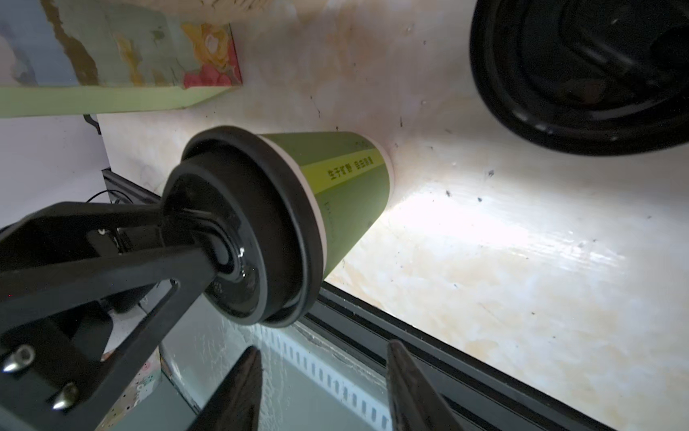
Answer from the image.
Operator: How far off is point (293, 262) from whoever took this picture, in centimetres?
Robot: Around 10.0 cm
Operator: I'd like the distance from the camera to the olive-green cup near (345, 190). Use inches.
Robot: Around 5.1 in
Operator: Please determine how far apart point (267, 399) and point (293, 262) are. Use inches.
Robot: Around 16.4 in
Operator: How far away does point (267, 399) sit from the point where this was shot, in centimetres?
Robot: Around 41.9 cm
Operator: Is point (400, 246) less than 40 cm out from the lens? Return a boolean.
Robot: True
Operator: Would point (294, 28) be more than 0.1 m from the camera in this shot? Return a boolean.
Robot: True
